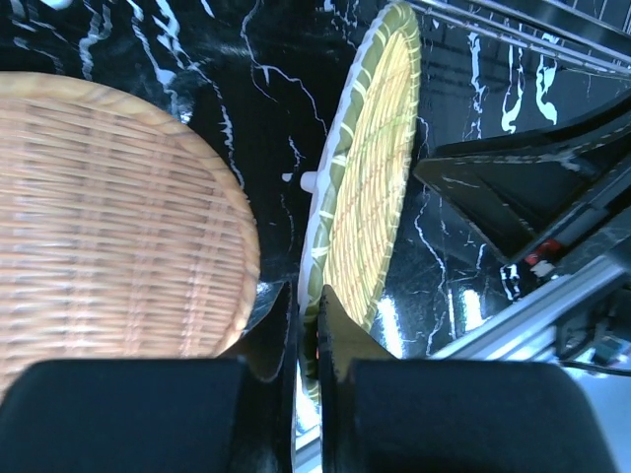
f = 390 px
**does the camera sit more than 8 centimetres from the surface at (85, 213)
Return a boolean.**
True

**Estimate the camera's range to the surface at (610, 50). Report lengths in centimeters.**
31.4 centimetres.

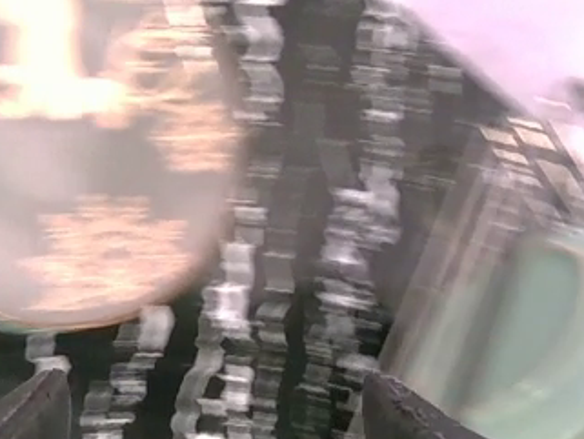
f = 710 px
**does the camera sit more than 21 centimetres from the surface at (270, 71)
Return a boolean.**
True

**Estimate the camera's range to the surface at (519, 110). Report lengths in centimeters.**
77.3 centimetres.

